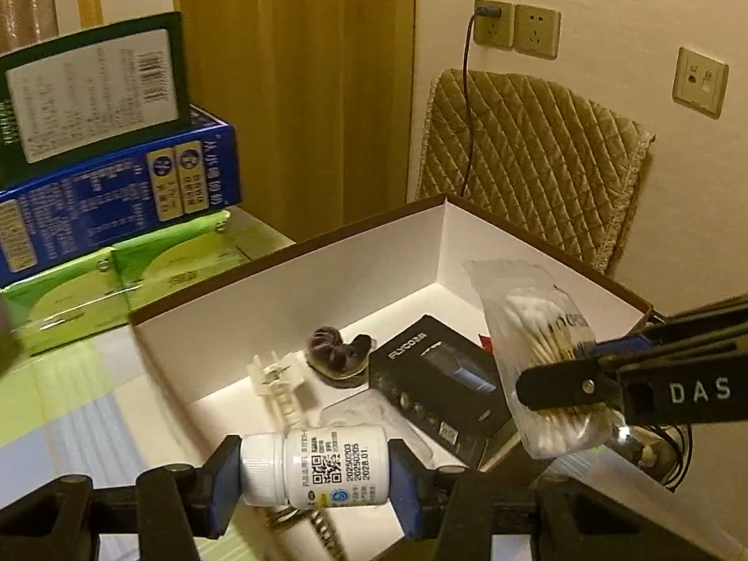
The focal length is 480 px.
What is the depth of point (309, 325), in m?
0.434
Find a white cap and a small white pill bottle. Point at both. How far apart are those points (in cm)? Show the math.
White cap: pixel (263, 486), depth ≈ 13.5 cm
Small white pill bottle: pixel (327, 466), depth ≈ 13.6 cm
Offset in the image plane ≈ 2.0 cm
Depth offset = 13.6 − 13.5 = 0.1 cm
Distance = √(offset in the image plane² + depth offset²) = √(2.0² + 0.1²) = 2.0 cm
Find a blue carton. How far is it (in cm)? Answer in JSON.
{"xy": [96, 203], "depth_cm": 39.9}
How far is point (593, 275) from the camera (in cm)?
34.9
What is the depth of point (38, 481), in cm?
33.4
